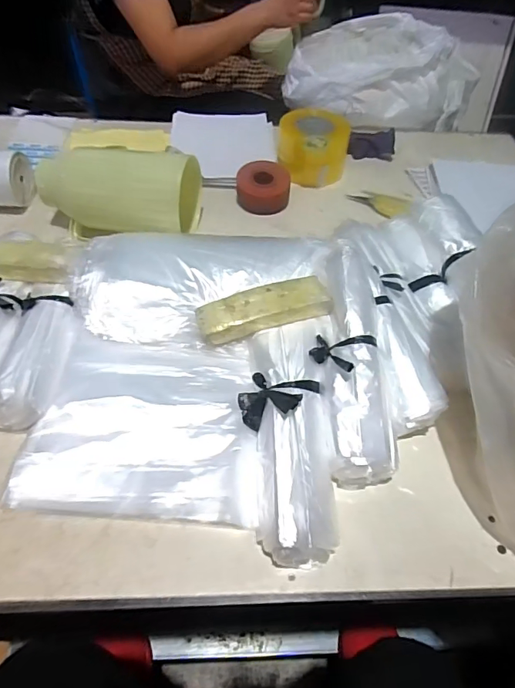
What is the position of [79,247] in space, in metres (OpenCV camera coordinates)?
(-0.257, -0.139, 0.690)

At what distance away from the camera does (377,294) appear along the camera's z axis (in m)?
0.655

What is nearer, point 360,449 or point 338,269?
point 360,449

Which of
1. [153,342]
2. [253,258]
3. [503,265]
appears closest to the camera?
[503,265]

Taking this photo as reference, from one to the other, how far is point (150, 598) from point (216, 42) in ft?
3.676

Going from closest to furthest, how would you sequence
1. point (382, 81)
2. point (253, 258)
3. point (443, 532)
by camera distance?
point (443, 532) < point (253, 258) < point (382, 81)

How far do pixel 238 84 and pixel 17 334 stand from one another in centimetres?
102.3

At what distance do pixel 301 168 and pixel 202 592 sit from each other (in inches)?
30.18

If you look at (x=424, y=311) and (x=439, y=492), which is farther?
(x=424, y=311)

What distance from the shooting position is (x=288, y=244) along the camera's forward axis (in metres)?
0.725

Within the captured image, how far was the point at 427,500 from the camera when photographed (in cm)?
54.6

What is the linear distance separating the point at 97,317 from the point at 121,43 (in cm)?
96.2

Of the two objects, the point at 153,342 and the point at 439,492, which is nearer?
the point at 439,492

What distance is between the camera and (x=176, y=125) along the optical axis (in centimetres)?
104.9

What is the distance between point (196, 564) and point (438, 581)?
0.245m

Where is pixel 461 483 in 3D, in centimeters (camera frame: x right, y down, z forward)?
(24.1, 16.5, 54.9)

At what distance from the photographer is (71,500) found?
1.675 feet

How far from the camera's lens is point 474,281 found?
48.4 cm

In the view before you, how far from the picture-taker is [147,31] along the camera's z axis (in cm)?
106.2

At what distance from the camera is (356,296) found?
61.5 cm

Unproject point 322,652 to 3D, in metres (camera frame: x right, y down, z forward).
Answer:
(0.117, 0.550, 0.842)

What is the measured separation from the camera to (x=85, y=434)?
0.551 metres

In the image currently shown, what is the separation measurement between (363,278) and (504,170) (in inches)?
22.57
